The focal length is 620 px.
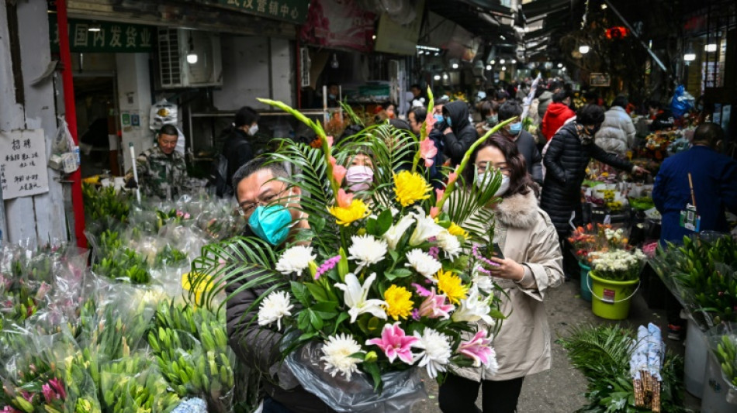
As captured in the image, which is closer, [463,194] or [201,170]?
[463,194]

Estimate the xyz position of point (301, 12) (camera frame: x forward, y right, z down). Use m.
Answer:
(8.57, -0.92, -2.66)

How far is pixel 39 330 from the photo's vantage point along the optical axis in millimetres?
2715

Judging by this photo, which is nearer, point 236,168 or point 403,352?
point 403,352

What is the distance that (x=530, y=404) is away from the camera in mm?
4695

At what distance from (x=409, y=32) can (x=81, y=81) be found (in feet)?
27.1

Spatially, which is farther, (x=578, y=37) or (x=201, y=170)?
(x=578, y=37)

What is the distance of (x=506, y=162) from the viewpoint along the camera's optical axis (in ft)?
10.9

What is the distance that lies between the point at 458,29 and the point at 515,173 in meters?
16.7

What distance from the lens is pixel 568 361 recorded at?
538 centimetres

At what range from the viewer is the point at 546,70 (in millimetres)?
43844

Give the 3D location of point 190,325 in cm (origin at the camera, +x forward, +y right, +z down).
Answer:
(293, -83, 56)

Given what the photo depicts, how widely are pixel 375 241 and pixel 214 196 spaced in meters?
4.25

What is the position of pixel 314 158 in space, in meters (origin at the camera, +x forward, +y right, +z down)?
(2.25, -0.19, -0.17)

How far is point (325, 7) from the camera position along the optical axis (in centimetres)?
1002

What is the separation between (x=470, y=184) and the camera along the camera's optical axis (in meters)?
3.50

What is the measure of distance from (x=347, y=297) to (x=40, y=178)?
3391 millimetres

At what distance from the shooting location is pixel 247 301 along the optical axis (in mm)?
2326

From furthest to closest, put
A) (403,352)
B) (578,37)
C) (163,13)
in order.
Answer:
(578,37) → (163,13) → (403,352)

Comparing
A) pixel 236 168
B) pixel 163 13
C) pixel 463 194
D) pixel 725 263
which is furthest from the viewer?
pixel 236 168

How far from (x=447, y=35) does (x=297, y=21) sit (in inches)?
402

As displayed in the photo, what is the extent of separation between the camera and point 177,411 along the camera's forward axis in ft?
7.89

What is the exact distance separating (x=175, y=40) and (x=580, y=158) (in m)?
5.00
